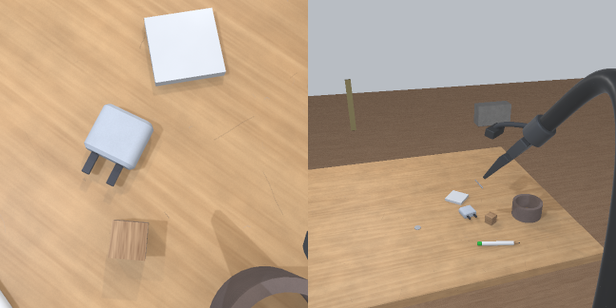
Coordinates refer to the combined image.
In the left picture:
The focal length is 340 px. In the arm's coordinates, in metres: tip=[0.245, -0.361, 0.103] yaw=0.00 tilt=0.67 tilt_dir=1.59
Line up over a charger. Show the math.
Charger: pixel (117, 140)
Where the gripper would land if lowered straight down: (151, 224)
Error right in the picture ~ -0.027 m
Error up in the picture ~ 0.065 m
Picture right, in the arm's axes = (cos(yaw), sin(yaw)) = (cos(0.00), sin(0.00)) = (1.000, 0.000)
Picture up, in the arm's axes = (-sin(yaw), cos(yaw)) = (0.000, 1.000)
Move = error right * picture right + error up * picture up = -0.027 * (1.000, 0.000) + 0.065 * (0.000, 1.000) = (-0.027, 0.065) m
New position = tip + move = (0.245, -0.361) + (-0.027, 0.065) = (0.218, -0.296) m
Distance to move = sqrt((-0.027)**2 + 0.065**2) = 0.070 m
Already lined up (within 0.02 m)? 0.070 >= 0.02, so no
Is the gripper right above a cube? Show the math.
Cube: pixel (128, 240)
Where the gripper would land if lowered straight down: (151, 224)
Error right in the picture ~ -0.017 m
Error up in the picture ~ -0.011 m
Picture right, in the arm's axes = (cos(yaw), sin(yaw)) = (cos(0.00), sin(0.00)) = (1.000, 0.000)
Picture up, in the arm's axes = (-sin(yaw), cos(yaw)) = (0.000, 1.000)
Move = error right * picture right + error up * picture up = -0.017 * (1.000, 0.000) + (-0.011) * (0.000, 1.000) = (-0.017, -0.011) m
New position = tip + move = (0.245, -0.361) + (-0.017, -0.011) = (0.228, -0.372) m
Distance to move = sqrt((-0.017)**2 + (-0.011)**2) = 0.02025 m
Lined up (within 0.02 m)? 0.02025 >= 0.02, so no
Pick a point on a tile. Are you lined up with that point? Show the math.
Tile: pixel (184, 46)
Where the gripper would land if lowered straight down: (151, 224)
Error right in the picture ~ 0.028 m
Error up in the picture ~ 0.150 m
Picture right, in the arm's axes = (cos(yaw), sin(yaw)) = (cos(0.00), sin(0.00)) = (1.000, 0.000)
Picture up, in the arm's axes = (-sin(yaw), cos(yaw)) = (0.000, 1.000)
Move = error right * picture right + error up * picture up = 0.028 * (1.000, 0.000) + 0.150 * (0.000, 1.000) = (0.028, 0.150) m
New position = tip + move = (0.245, -0.361) + (0.028, 0.150) = (0.273, -0.211) m
Distance to move = sqrt(0.028**2 + 0.150**2) = 0.153 m
Lined up (within 0.02 m)? 0.153 >= 0.02, so no
